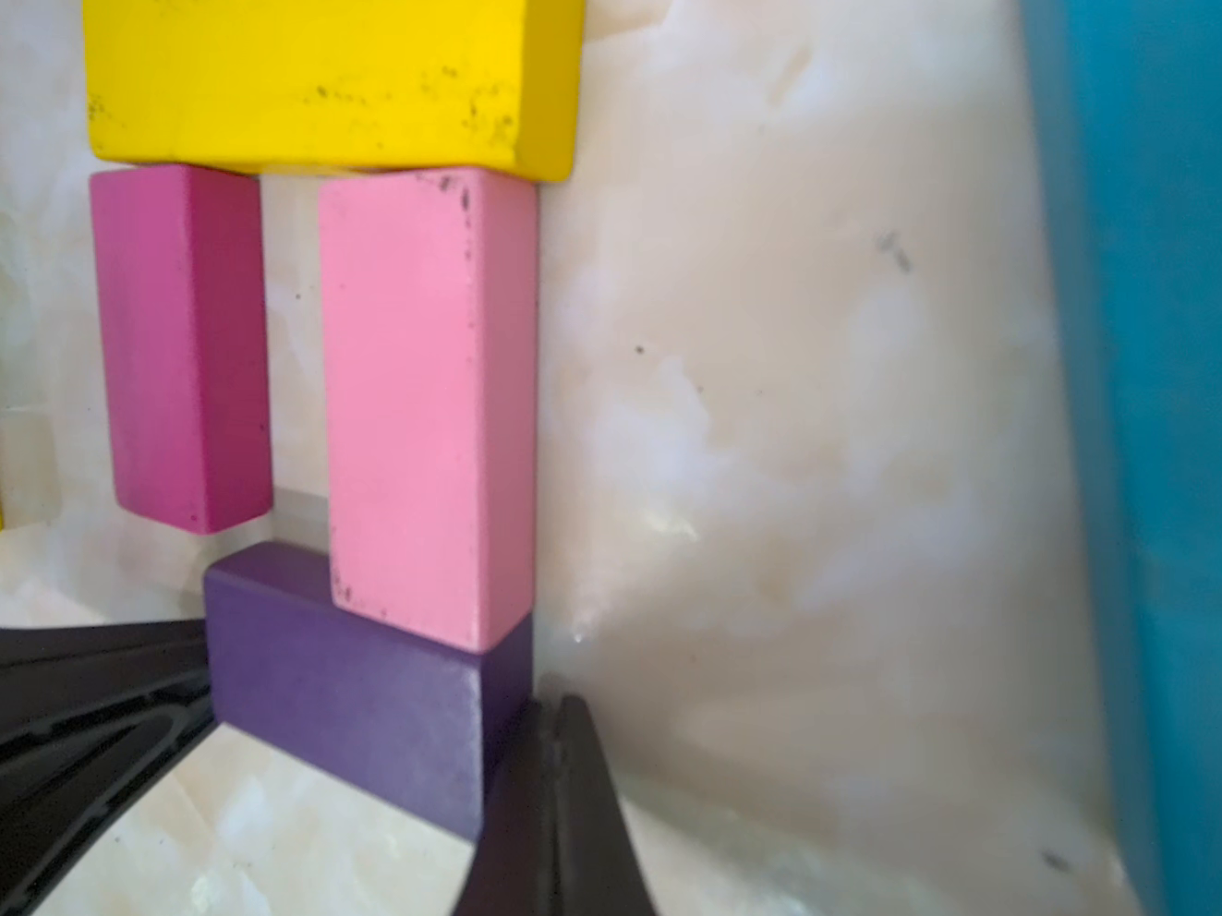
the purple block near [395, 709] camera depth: 89 mm
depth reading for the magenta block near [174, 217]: 105 mm
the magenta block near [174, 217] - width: 30 mm
